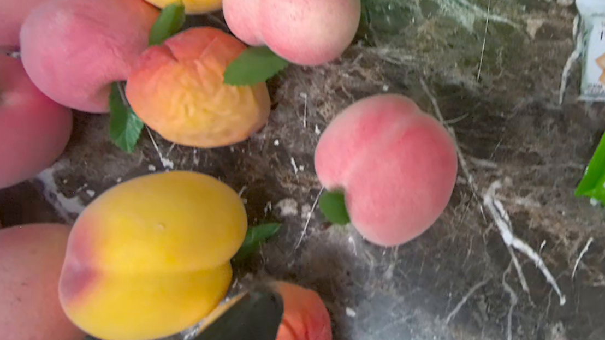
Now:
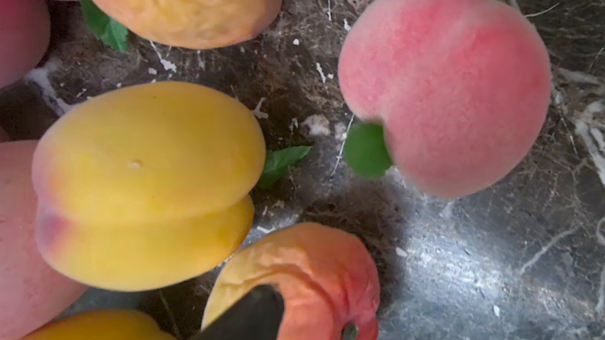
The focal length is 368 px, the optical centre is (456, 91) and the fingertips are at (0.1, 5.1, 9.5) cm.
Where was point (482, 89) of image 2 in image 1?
[408, 164]
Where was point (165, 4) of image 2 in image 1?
[192, 114]
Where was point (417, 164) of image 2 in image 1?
[366, 214]
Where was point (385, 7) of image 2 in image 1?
[349, 115]
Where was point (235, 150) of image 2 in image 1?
[228, 221]
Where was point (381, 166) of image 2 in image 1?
[342, 220]
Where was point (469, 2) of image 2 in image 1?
[402, 112]
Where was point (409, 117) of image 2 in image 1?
[361, 183]
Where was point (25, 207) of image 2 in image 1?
[46, 272]
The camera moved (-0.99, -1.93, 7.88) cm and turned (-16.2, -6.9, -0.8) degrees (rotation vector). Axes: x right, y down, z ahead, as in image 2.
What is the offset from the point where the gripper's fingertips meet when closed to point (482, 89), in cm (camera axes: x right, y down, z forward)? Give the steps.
In image 1: (408, 164)
Lens distortion: small, but non-square pixels can throw off triangulation
Depth by eye ≈ 11.9 cm
Right of the camera = (x − centre x) × depth ÷ focal length = (482 − 456) × 11.9 ÷ 368 = 0.8 cm
Down from the camera = (y − centre y) × depth ÷ focal length = (89 − 91) × 11.9 ÷ 368 = -0.1 cm
Offset = (right, down, depth) − fingertips = (0.8, -0.1, 11.9) − (0.1, 5.1, 9.5) = (0.7, -5.2, 2.4) cm
Between the fingers? no
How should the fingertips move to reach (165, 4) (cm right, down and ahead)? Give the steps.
In image 1: (192, 114)
Lens distortion: small
With the camera's turn undone = (192, 114) rotated by (16.2, 6.9, 0.8) degrees = (250, 7)
Disparity in x = 250 − 165 = 85 px
Pixels from centre = 250 − 456 = -206 px
Depth = (focal length × move right − pixels from centre × move ahead) ÷ disparity = (368 × (-0.99) − (-206) × 7.88) ÷ 85 = (-364.32 − (-1623.28)) ÷ 85 = 1258.96 ÷ 85 = 14.8 cm
Right of the camera ≈ -11.8 cm
Down from the camera ≈ -3.3 cm
Offset = (right, down, depth) − fingertips = (-11.8, -3.3, 14.8) − (0.1, 5.1, 9.5) = (-11.9, -8.4, 5.3) cm
Between the fingers? no
